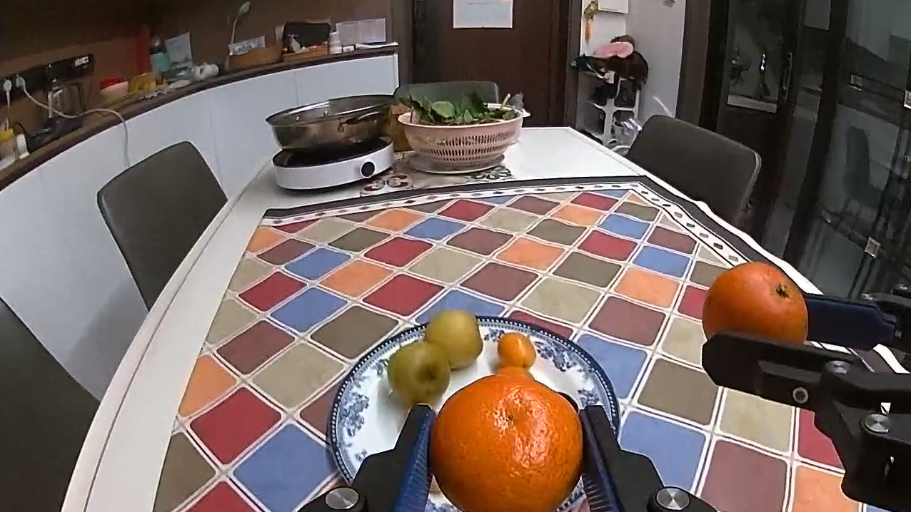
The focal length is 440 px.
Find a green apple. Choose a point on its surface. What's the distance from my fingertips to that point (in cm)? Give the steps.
Where the fingertips would meet: pixel (505, 420), depth: about 13.1 cm
Green apple: pixel (418, 370), depth: about 31.6 cm
Forward = object depth - fingertip depth = 31.6 - 13.1 = 18.5 cm
Right of the fingertips: about -6.4 cm
Down from the fingertips: about 1.3 cm
Distance = sqrt(forward^2 + right^2 + down^2) = sqrt(18.5^2 + (-6.4)^2 + 1.3^2) = 19.6 cm
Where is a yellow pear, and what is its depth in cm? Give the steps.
Pixel: (455, 337)
Edges: (436, 315), (477, 357)
Size in pixels = sqrt((477 - 436)^2 + (357 - 315)^2) = 59 px
Real size: about 4.8 cm
Depth = focal length * real size / size in pixels = 440 * 4.8 / 59 = 35.8 cm
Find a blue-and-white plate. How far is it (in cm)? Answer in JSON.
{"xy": [346, 428], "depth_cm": 30.3}
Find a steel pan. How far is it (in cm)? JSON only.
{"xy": [329, 135], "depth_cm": 69.9}
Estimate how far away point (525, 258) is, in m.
0.541
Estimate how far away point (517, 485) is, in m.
0.092
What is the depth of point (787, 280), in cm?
13.0
